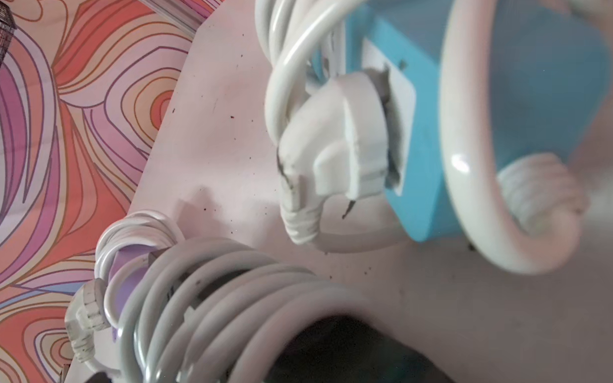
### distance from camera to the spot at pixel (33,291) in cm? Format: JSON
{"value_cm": 57.4}

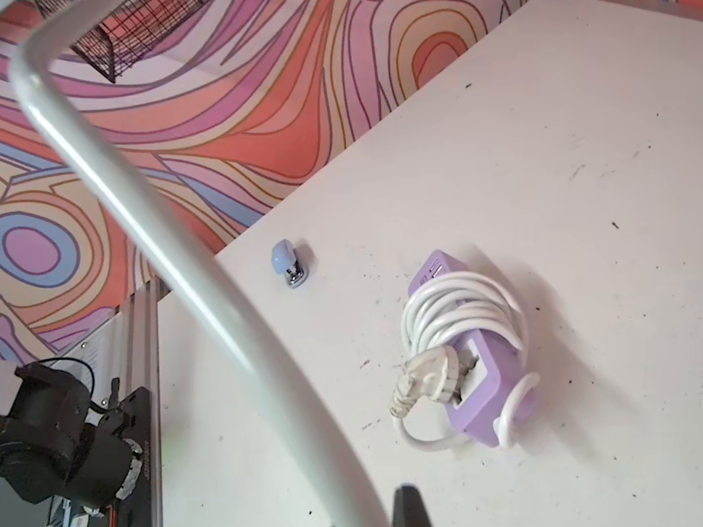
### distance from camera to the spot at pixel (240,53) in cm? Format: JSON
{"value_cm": 64.4}

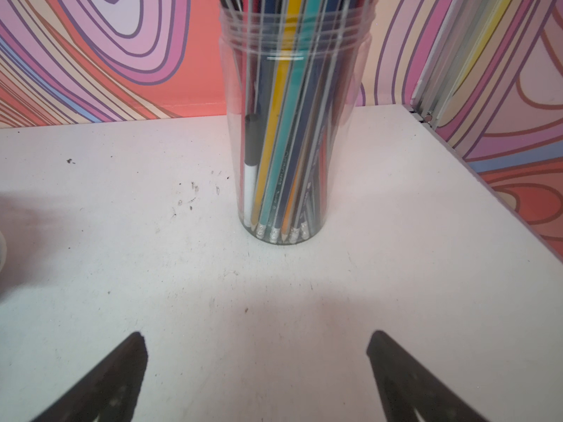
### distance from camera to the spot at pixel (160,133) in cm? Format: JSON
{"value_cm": 32.6}

